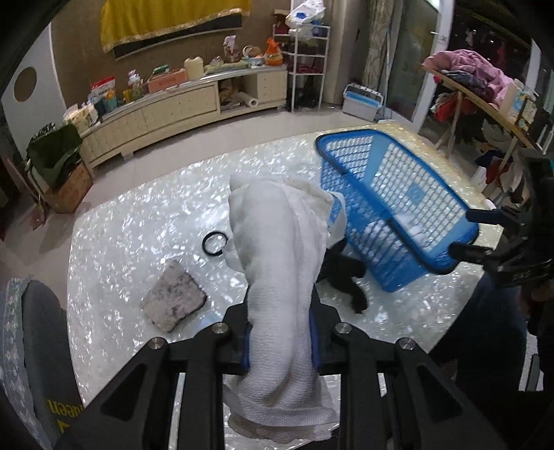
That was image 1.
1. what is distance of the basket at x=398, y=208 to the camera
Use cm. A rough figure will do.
37
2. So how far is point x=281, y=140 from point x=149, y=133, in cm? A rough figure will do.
124
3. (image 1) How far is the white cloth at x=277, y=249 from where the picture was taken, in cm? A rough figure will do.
9
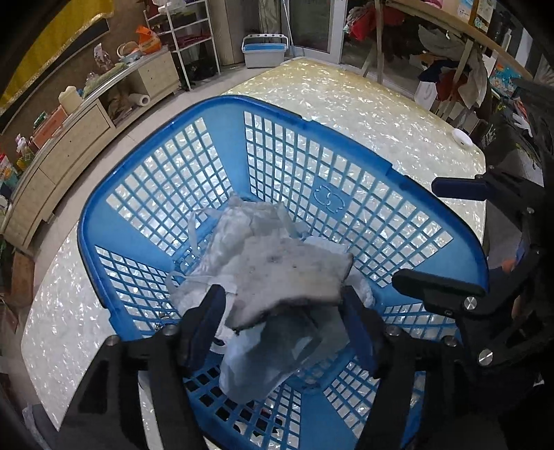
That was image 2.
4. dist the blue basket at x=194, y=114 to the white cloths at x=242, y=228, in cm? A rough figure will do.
12
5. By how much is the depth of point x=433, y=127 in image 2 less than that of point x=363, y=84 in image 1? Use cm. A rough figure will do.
124
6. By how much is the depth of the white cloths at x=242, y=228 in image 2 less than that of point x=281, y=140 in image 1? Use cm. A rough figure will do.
32
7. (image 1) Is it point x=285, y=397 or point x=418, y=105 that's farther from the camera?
point x=418, y=105
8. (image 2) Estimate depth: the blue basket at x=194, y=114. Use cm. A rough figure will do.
15
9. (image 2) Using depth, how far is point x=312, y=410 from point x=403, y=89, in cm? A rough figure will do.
198
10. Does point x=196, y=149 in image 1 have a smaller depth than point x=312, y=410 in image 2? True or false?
false
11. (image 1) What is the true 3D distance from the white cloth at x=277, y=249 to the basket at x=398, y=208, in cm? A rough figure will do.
37
